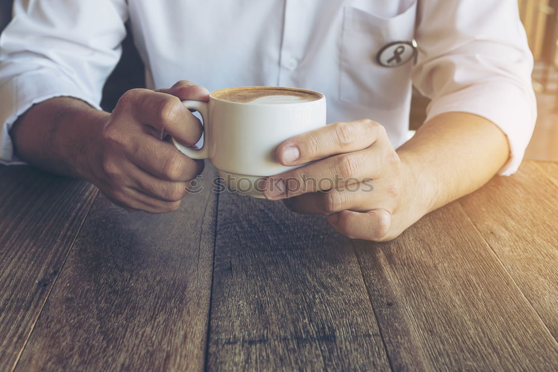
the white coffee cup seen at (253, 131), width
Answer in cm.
approx. 7.2 cm
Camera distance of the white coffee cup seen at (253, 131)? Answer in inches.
approx. 19.8 in
